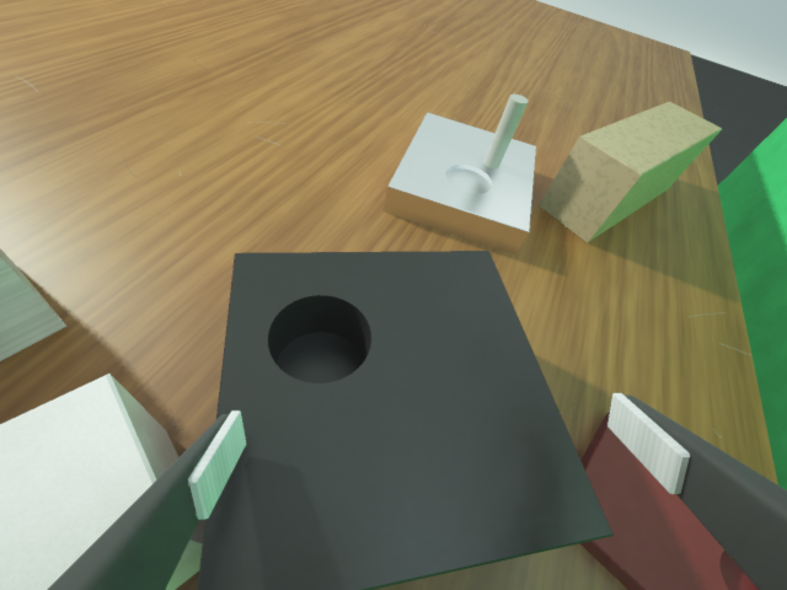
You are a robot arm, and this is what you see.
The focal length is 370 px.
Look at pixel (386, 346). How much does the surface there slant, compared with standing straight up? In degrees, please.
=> 90
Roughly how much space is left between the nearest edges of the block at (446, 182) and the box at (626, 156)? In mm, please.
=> 13
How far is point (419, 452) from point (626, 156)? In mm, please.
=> 223
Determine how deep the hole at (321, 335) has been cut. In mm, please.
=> 25
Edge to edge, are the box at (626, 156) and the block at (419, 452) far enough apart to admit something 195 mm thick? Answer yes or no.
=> no
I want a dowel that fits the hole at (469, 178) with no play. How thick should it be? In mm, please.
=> 32
